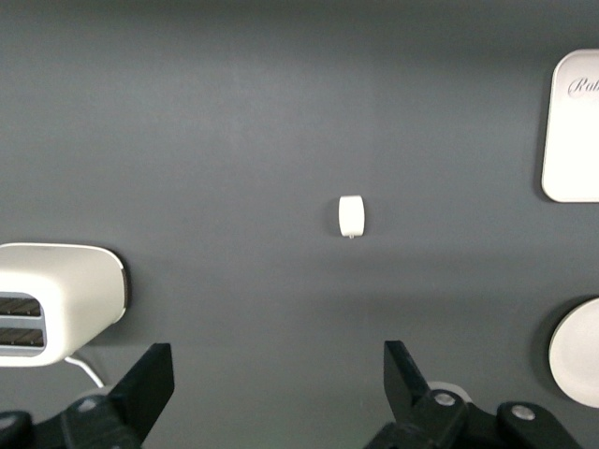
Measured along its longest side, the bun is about 6.6 cm.
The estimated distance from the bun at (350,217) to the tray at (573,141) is 36.2 cm.
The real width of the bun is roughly 4.0 cm.
